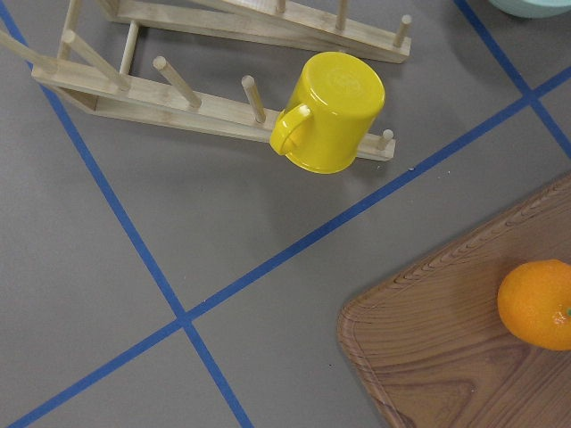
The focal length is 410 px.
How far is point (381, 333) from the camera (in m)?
0.38
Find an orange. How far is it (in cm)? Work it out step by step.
Position in the image: (533, 294)
Opposite edges: (533, 261), (533, 344)
Apparent size = 344 - 261 = 83 px
Real size ~ 6.7 cm
Distance = focal length * real size / apparent size = 410 * 6.7 / 83 = 33.1 cm
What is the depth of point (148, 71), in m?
0.42
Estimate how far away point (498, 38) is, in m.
0.41
